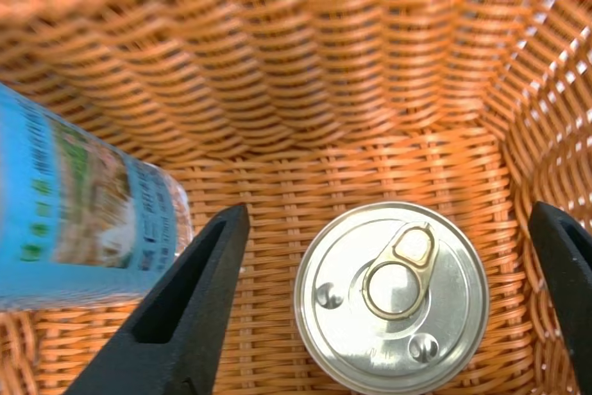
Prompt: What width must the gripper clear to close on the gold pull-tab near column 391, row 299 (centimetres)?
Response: ~2.0 centimetres

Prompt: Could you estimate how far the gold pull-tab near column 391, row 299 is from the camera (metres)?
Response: ~0.145 metres

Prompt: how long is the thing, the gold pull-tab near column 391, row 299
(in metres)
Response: ~0.036 metres

